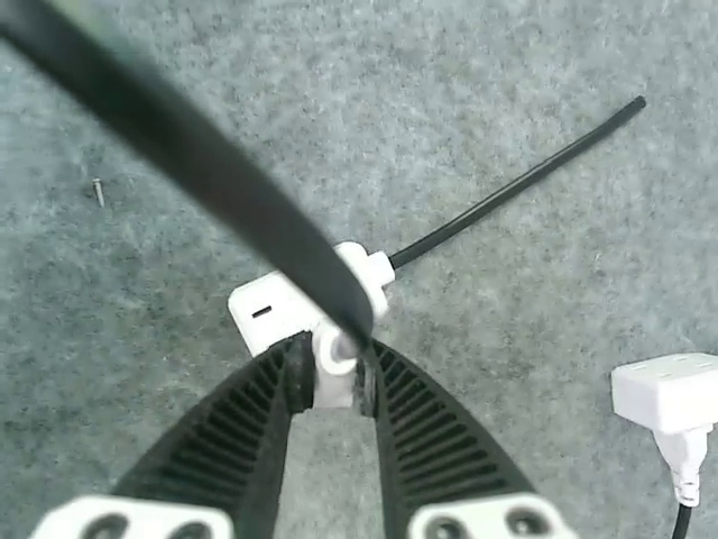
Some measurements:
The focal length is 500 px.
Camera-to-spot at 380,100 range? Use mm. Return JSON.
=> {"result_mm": 185}
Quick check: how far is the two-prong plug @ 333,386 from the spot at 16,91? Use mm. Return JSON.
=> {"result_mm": 140}
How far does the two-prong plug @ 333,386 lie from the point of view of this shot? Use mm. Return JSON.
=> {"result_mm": 124}
